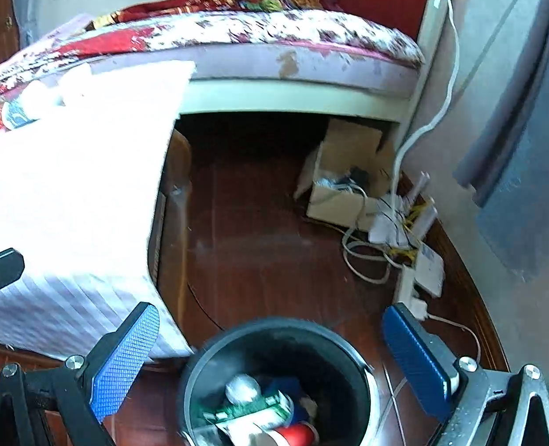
[request] Identify the one closer to the camera: point (x=107, y=247) or point (x=376, y=28).
[reply] point (x=107, y=247)
[request] In this image, which is closer: point (x=413, y=87) or point (x=275, y=327)?
[reply] point (x=275, y=327)
[request] Please report the distance between the lens and point (x=211, y=136). Give it in cm.
[reply] roughly 109.4 cm
[request] Where along the depth axis is point (x=423, y=63), counting from the camera (cm)?
[reply] roughly 62.4 cm
[request] Is distance camera to point (x=66, y=132) smaller than 50 cm? (yes/no)
[reply] yes
[request] What is the direct line distance between point (x=107, y=247) and point (x=423, y=63) (cm)?
[reply] roughly 88.5 cm
